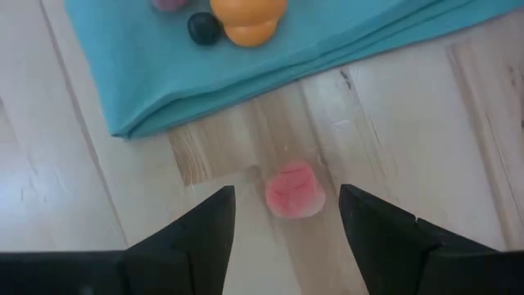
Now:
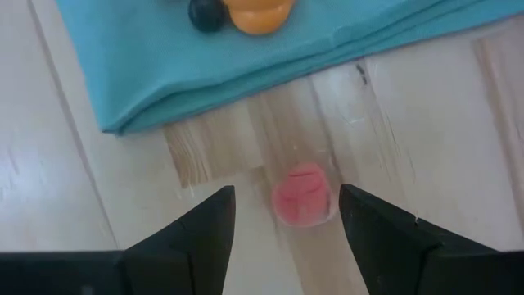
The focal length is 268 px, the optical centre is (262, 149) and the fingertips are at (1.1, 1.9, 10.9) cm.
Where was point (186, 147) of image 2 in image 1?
[187, 148]
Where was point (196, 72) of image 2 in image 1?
[194, 81]
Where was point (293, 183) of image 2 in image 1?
[284, 180]
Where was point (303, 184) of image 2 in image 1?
[293, 180]
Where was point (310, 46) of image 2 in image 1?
[297, 55]
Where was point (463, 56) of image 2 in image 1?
[439, 61]
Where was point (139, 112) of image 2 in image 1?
[145, 118]
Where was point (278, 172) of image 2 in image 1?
[270, 170]
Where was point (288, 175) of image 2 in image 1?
[280, 172]
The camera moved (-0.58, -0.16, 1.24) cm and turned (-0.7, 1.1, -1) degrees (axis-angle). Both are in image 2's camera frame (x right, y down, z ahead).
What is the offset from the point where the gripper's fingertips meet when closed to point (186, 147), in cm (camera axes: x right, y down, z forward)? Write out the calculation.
Same point in image 1: (187, 148)
Lens distortion: small
With the camera's turn undone = (187, 148) rotated by (0.7, -1.1, 1) degrees = (181, 143)
Shift in x = 181 − 186 = -5 px, too small to triangulate
Depth ≈ 13.5 cm
Right of the camera = (x − centre x) × depth ÷ focal length = (186 − 262) × 13.5 ÷ 268 = -3.8 cm
Down from the camera = (y − centre y) × depth ÷ focal length = (147 − 149) × 13.5 ÷ 268 = -0.1 cm
Offset = (right, down, depth) − fingertips = (-3.8, -0.1, 13.5) − (1.1, 1.9, 10.9) = (-4.9, -2.0, 2.6) cm
Between the fingers? no
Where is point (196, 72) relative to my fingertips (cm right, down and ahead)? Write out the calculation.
Same point in image 1: (194, 81)
Lens distortion: small
With the camera's turn undone = (194, 81) rotated by (0.7, -1.1, 1) degrees = (190, 76)
Shift in x = 190 − 196 = -6 px, too small to triangulate
Depth ≈ 11.4 cm
Right of the camera = (x − centre x) × depth ÷ focal length = (196 − 262) × 11.4 ÷ 268 = -2.8 cm
Down from the camera = (y − centre y) × depth ÷ focal length = (72 − 149) × 11.4 ÷ 268 = -3.3 cm
Offset = (right, down, depth) − fingertips = (-2.8, -3.3, 11.4) − (1.1, 1.9, 10.9) = (-3.9, -5.2, 0.5) cm
Between the fingers? no
